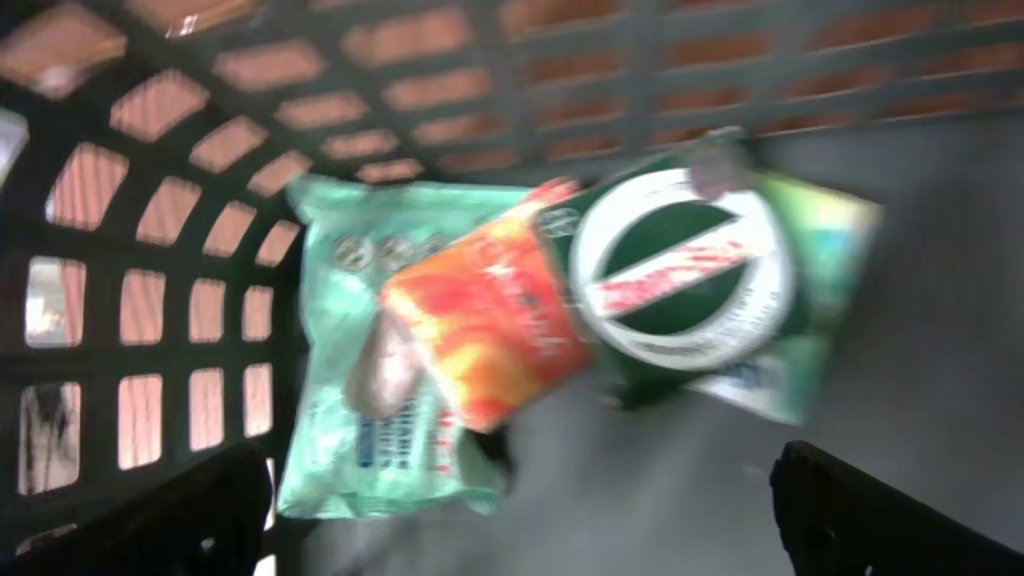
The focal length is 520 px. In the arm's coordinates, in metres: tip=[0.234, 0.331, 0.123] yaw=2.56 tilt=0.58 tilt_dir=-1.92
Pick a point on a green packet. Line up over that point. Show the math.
Green packet: pixel (372, 466)
Going straight down, the gripper lands at: (550, 408)
Gap right in the image ≈ -0.059 m
Gap up in the image ≈ -0.018 m
Image right, in the arm's axes = (cos(yaw), sin(yaw)) = (cos(2.56), sin(2.56)) = (-0.836, 0.549)
Image up, in the arm's axes = (-sin(yaw), cos(yaw)) = (-0.549, -0.836)
Move = gap right × image right + gap up × image up = -0.059 × (-0.836, 0.549) + (-0.018) × (-0.549, -0.836) = (0.059, -0.017) m
Goal = tip + move = (0.234, 0.331) + (0.059, -0.017) = (0.293, 0.314) m
Distance to move = √(0.059² + (-0.017)²) = 0.061 m
Already lined up (within 0.02 m)? 0.061 ≥ 0.02, so no
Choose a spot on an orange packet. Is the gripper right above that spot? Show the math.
Orange packet: pixel (474, 301)
Going straight down, the gripper lands at: (550, 408)
Gap right in the image ≈ -0.021 m
Gap up in the image ≈ 0.037 m
Image right, in the arm's axes = (cos(yaw), sin(yaw)) = (cos(2.56), sin(2.56)) = (-0.836, 0.549)
Image up, in the arm's axes = (-sin(yaw), cos(yaw)) = (-0.549, -0.836)
Move = gap right × image right + gap up × image up = -0.021 × (-0.836, 0.549) + 0.037 × (-0.549, -0.836) = (-0.003, -0.042) m
Goal = tip + move = (0.234, 0.331) + (-0.003, -0.042) = (0.231, 0.289) m
Distance to move = √((-0.003)² + (-0.042)²) = 0.042 m
Lined up (within 0.02 m)? 0.042 ≥ 0.02, so no
